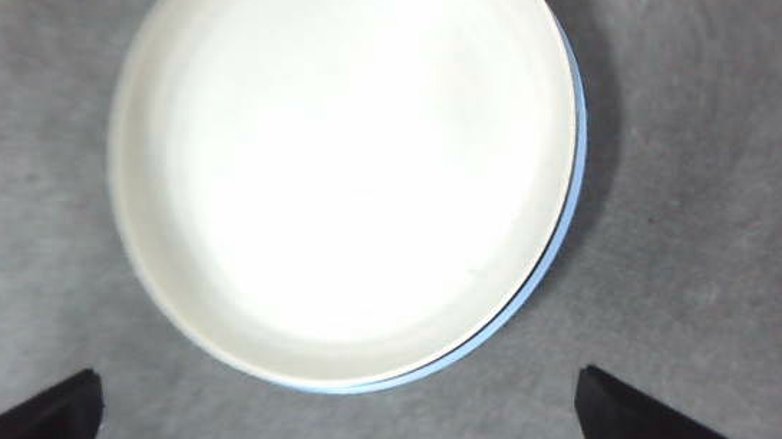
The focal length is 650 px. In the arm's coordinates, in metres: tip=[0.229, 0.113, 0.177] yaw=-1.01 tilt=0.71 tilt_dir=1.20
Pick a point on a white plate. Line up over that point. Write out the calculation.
White plate: at (345, 124)
Going straight down, the gripper lands at: (515, 372)
Offset right in the image ≈ -0.068 m
Offset up in the image ≈ 0.109 m
Image right, in the arm's axes = (cos(yaw), sin(yaw)) = (cos(-1.01), sin(-1.01)) = (0.532, -0.847)
Image up, in the arm's axes = (-sin(yaw), cos(yaw)) = (0.847, 0.532)
Move = offset right · image right + offset up · image up = -0.068 · (0.532, -0.847) + 0.109 · (0.847, 0.532) = (0.056, 0.116) m
Goal = tip + move = (0.229, 0.113) + (0.056, 0.116) = (0.285, 0.229) m
Distance to move = √(0.056² + 0.116²) = 0.129 m
Lined up before the move (within 0.02 m)? 0.129 ≥ 0.02, so no
